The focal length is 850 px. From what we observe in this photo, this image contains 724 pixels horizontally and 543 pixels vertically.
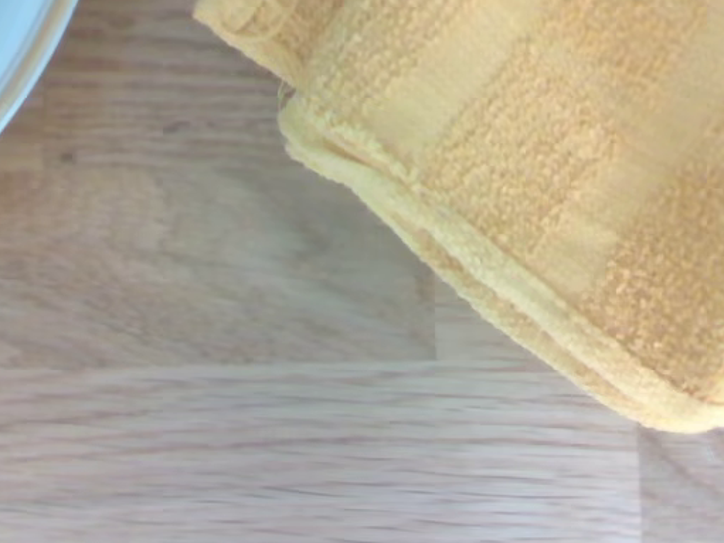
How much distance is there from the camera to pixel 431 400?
219mm

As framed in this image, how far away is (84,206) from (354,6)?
3.48 inches

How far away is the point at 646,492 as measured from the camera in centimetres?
21.7

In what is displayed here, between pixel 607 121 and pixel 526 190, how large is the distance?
0.024 m

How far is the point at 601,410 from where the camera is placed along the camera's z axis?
218 millimetres

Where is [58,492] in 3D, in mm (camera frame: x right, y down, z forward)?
(-77, 56, 218)

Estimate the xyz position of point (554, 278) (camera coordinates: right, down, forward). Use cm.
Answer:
(4.2, 0.2, 18.6)

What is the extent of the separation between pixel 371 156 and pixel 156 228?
0.218 ft

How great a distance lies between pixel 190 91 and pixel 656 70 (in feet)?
0.378

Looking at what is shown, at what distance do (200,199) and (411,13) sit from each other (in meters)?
0.074

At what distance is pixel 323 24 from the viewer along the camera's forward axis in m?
0.206

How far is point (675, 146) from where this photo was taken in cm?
18.7

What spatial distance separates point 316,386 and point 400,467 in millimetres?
30

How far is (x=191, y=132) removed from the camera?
0.729ft

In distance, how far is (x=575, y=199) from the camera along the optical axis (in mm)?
188

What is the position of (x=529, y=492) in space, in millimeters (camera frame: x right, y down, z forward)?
(42, 56, 217)

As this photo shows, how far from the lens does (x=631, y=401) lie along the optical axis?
19.1cm

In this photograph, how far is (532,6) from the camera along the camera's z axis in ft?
0.616
